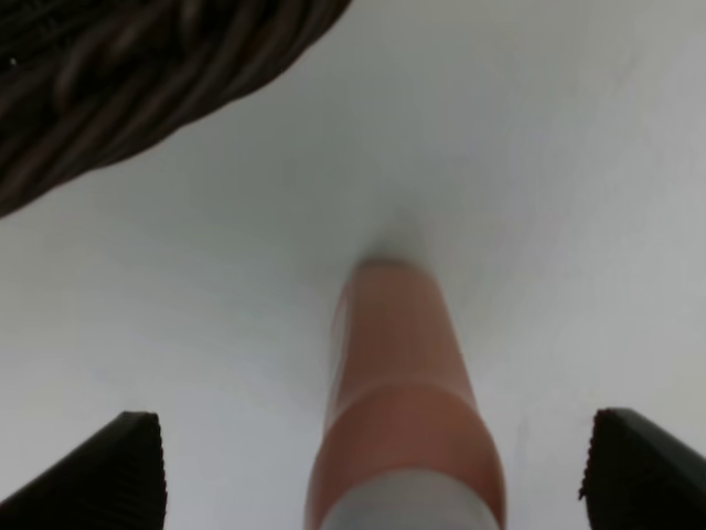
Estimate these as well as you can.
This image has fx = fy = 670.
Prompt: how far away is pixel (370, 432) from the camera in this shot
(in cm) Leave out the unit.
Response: 10.8

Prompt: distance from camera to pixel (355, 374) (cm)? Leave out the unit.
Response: 12.9

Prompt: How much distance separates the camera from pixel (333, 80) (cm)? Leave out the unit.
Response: 17.4

